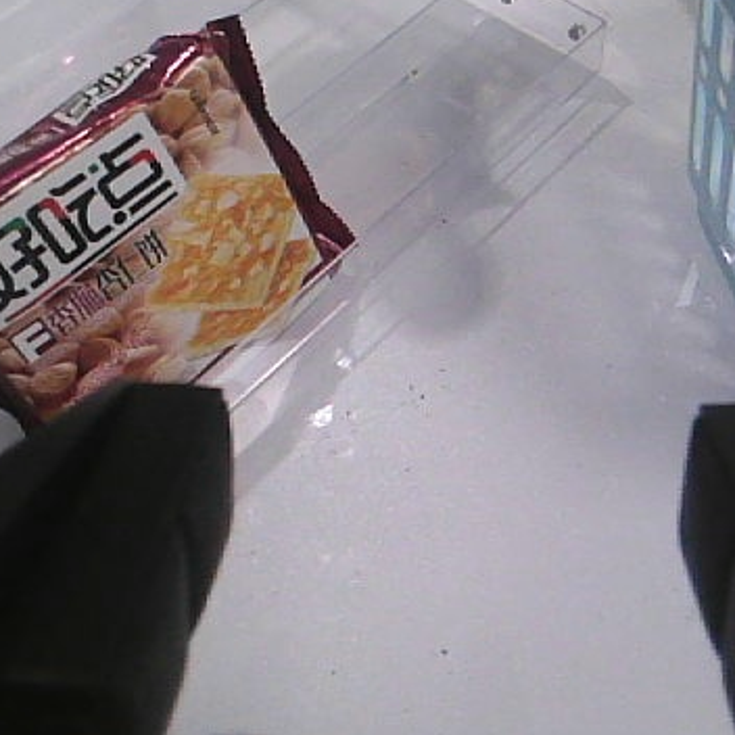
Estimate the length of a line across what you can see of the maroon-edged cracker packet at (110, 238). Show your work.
Actual size: about 11.0 cm
Endpoints: (35, 125), (199, 372)
Size in pixels = sqrt((199 - 35)^2 + (372 - 125)^2) = 296 px
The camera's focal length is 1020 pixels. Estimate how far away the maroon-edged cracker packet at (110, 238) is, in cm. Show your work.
Depth = focal length * actual size / size in pixels = 1020 * 11.0 / 296 = 37.9 cm
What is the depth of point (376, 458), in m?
0.397
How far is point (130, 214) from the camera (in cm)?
35.1
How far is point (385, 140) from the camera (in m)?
0.498
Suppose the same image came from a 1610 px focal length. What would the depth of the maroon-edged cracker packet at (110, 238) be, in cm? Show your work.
Depth = focal length * actual size / size in pixels = 1610 * 11.0 / 296 = 59.8 cm
